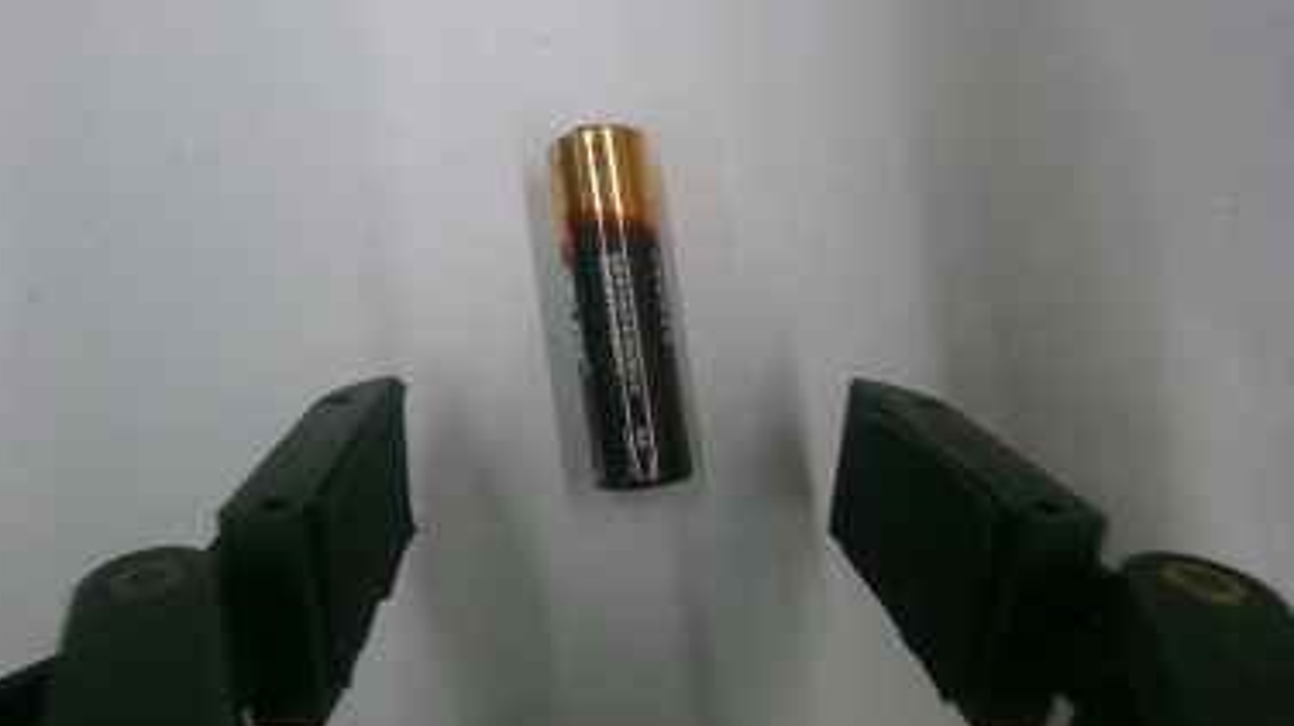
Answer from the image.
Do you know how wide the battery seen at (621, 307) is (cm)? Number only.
1.3
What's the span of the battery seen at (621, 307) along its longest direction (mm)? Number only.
50
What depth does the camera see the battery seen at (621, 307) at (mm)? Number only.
102
